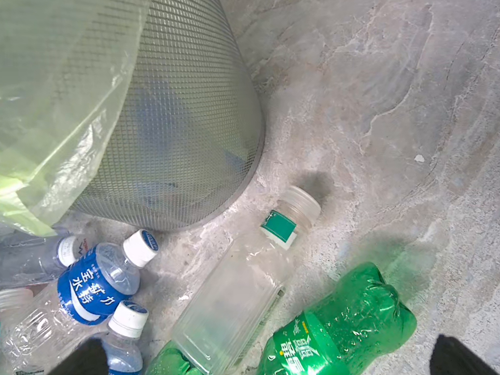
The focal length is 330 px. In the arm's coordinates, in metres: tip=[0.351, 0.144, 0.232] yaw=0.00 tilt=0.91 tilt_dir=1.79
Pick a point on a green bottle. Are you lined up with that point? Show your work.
Green bottle: pixel (360, 324)
Where the gripper would land if lowered straight down: (324, 335)
Gap right in the image ≈ 0.026 m
Gap up in the image ≈ 0.007 m
Image right, in the arm's axes = (cos(yaw), sin(yaw)) = (cos(0.00), sin(0.00)) = (1.000, 0.000)
Image up, in the arm's axes = (-sin(yaw), cos(yaw)) = (0.000, 1.000)
Move = gap right · image right + gap up · image up = 0.026 · (1.000, 0.000) + 0.007 · (0.000, 1.000) = (0.026, 0.007) m
New position = tip + move = (0.351, 0.144) + (0.026, 0.007) = (0.377, 0.151) m
Distance to move = √(0.026² + 0.007²) = 0.027 m
Lined up (within 0.02 m)? 0.027 ≥ 0.02, so no
